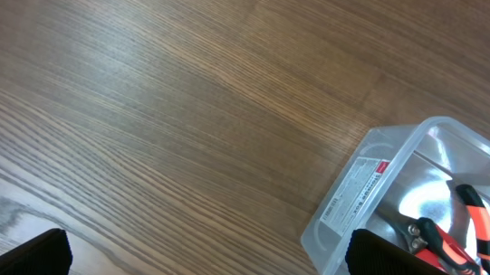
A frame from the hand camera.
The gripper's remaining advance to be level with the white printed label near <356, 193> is 15.5 centimetres.
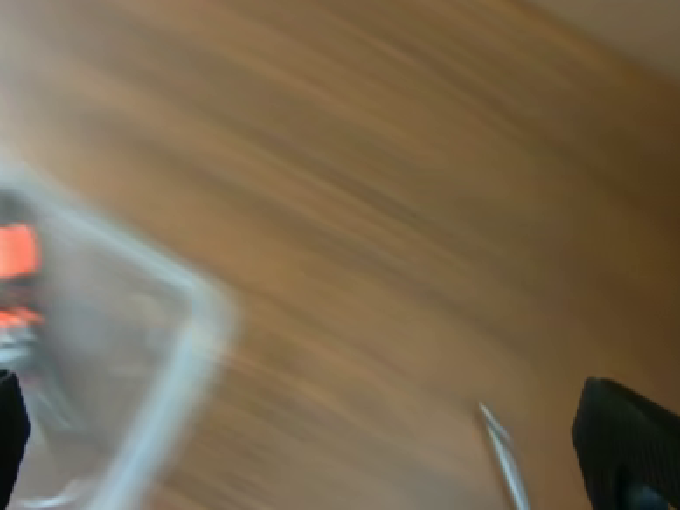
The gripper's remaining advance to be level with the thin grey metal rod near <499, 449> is 22.4 centimetres.
